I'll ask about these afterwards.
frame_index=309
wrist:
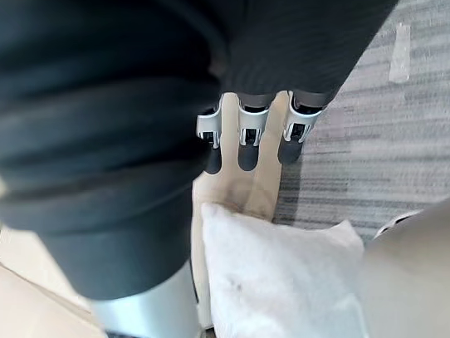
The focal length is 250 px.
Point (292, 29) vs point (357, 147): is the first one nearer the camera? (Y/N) Y.
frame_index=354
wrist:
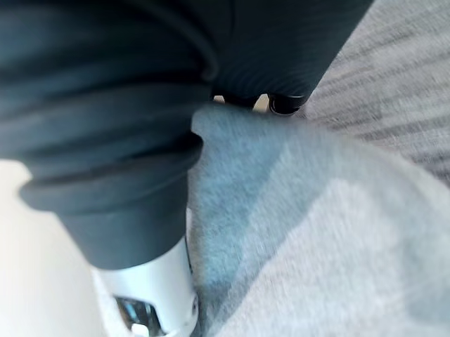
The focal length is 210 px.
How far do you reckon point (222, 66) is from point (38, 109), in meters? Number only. 0.049
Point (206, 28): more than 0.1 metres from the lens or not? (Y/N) N.
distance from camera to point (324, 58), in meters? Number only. 0.090
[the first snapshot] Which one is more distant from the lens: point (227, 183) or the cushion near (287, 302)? point (227, 183)
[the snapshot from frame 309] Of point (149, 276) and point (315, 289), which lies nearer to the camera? point (149, 276)
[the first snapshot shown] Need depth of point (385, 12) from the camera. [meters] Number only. 0.070
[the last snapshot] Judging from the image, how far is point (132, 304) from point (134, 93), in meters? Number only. 0.063
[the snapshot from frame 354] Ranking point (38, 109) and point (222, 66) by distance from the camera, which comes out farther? point (222, 66)
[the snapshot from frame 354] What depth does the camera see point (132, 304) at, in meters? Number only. 0.067
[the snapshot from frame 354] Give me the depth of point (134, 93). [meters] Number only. 0.047
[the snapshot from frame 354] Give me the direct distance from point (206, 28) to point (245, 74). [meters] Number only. 0.032
